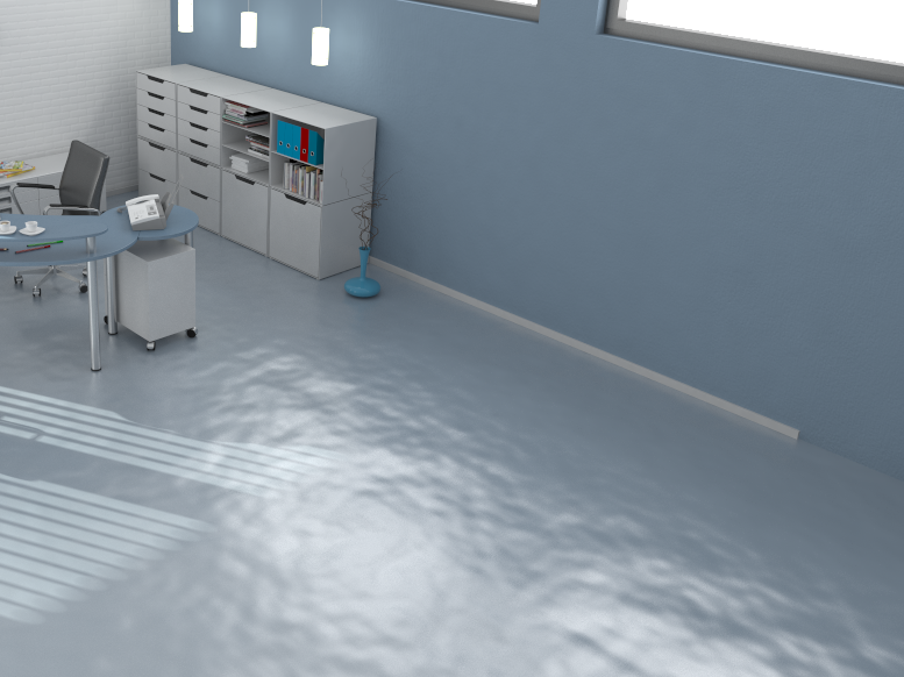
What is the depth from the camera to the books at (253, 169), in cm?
811.7
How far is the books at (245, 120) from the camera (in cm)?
796.3
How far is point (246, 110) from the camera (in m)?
7.914
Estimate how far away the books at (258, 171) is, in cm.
812.2
